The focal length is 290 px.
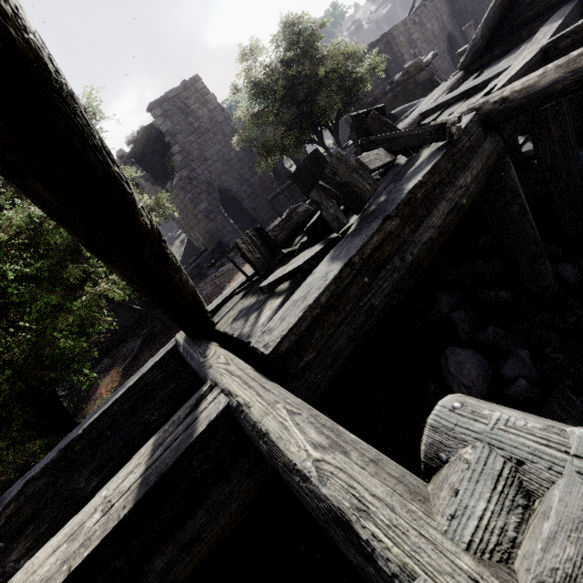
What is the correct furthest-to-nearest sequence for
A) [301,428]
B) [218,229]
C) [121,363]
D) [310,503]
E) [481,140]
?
[218,229] → [121,363] → [481,140] → [301,428] → [310,503]

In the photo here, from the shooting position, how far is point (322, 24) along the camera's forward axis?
12.4m

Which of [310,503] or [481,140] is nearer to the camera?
[310,503]

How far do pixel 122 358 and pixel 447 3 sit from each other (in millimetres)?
34598

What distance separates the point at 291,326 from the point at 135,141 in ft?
65.8

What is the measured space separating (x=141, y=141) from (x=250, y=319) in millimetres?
19082

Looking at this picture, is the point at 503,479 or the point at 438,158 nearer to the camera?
the point at 503,479

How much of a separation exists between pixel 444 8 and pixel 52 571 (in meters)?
35.1

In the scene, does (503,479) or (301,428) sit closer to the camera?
(503,479)

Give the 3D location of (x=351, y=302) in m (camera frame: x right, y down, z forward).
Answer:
(0.59, 0.11, 2.87)

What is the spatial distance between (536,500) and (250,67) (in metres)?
16.1

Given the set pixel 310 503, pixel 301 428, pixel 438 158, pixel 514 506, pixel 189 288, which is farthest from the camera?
pixel 438 158

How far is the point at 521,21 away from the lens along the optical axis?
638cm

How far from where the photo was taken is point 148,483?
2088 mm

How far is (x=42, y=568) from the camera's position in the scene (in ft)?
6.67

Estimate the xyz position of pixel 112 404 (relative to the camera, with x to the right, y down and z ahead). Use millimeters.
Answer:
(-2483, 1573, 4043)

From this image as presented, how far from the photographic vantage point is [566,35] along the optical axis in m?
4.38

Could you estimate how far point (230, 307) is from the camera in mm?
4395

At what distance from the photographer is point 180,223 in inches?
871

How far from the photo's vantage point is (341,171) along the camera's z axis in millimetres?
3078

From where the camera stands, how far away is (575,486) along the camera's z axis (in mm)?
794

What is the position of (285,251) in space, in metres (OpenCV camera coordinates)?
(-0.07, -0.50, 3.68)

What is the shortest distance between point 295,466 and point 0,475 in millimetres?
17227
